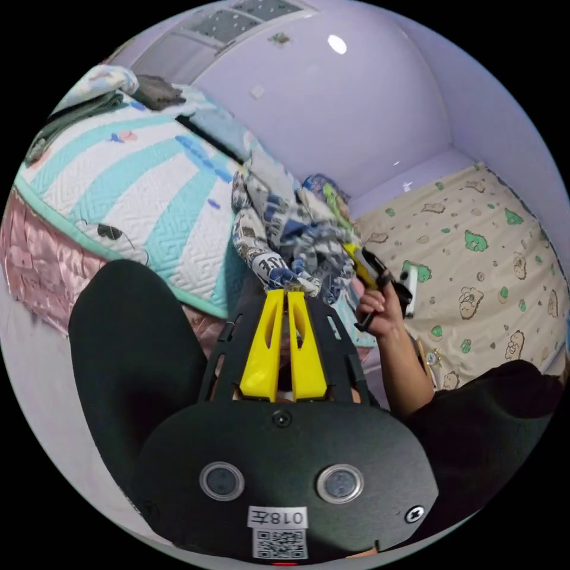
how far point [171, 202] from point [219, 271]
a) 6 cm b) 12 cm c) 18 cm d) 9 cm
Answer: c)
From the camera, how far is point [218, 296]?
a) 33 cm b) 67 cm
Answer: a)
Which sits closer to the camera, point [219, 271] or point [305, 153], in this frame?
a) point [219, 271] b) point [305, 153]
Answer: a)
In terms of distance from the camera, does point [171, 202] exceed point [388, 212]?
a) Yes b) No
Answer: b)
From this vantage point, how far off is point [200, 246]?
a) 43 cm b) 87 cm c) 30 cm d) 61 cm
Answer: c)
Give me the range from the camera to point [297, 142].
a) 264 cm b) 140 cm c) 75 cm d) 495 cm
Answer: b)
